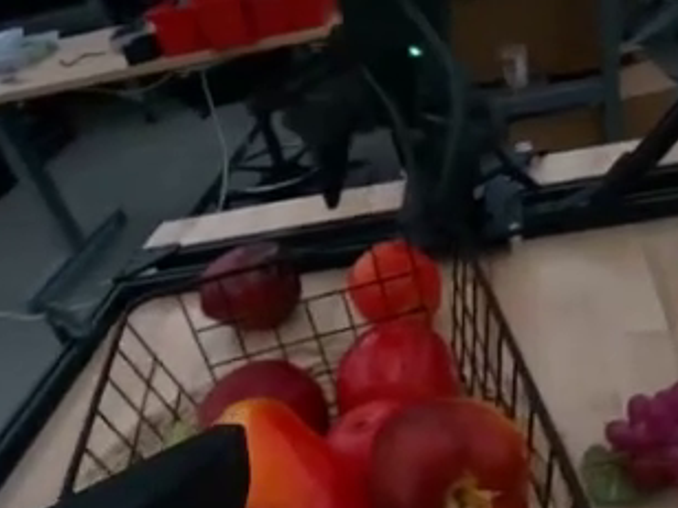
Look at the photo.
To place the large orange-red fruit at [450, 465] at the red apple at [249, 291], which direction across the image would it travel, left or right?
left
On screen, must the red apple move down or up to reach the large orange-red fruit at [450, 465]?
down
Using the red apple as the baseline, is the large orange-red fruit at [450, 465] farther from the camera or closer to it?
closer
